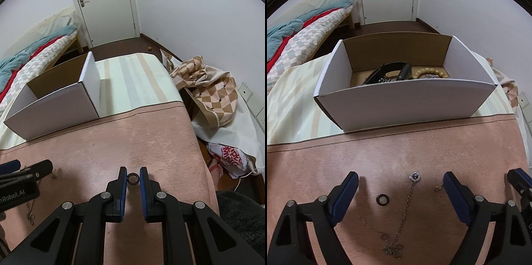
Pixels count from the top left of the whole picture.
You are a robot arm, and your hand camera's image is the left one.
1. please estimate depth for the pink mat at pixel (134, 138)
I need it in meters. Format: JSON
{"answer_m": 0.160}
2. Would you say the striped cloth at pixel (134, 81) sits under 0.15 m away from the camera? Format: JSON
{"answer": false}
